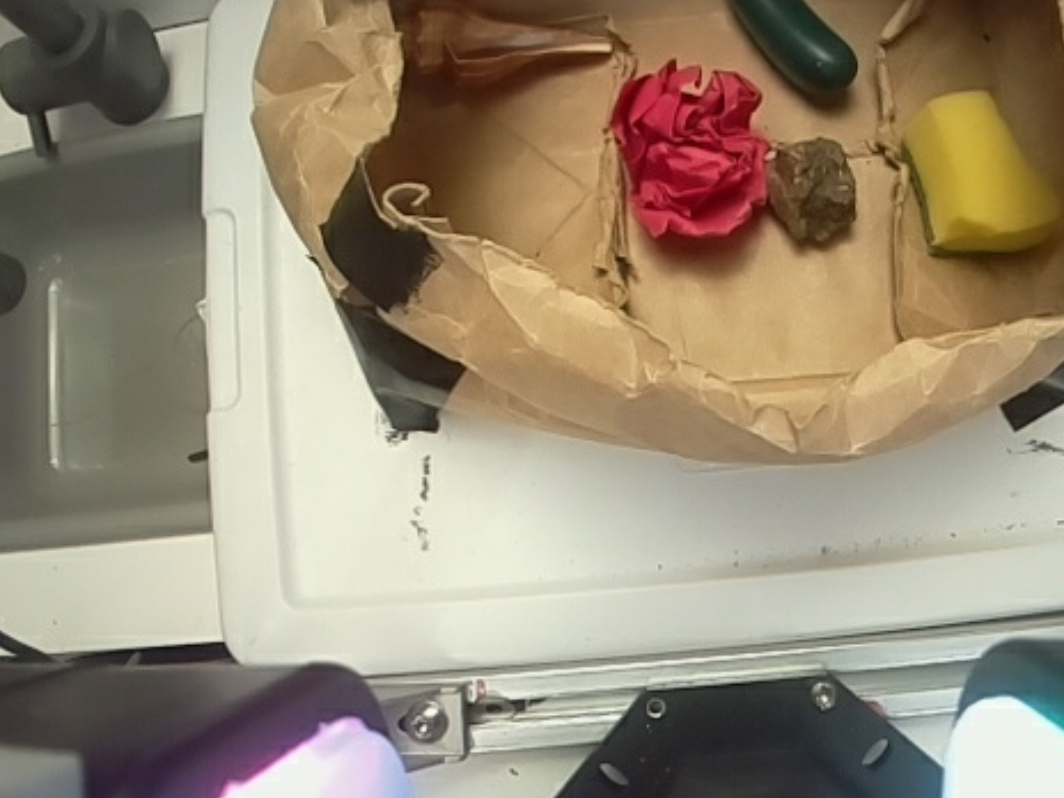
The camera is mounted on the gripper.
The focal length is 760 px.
Which side, right or left, should the arm veer to deliberately nudge the sponge?
Answer: right
If I pad the canvas so the sponge ends up centred, which side needs the extra padding, right or left?
Answer: right
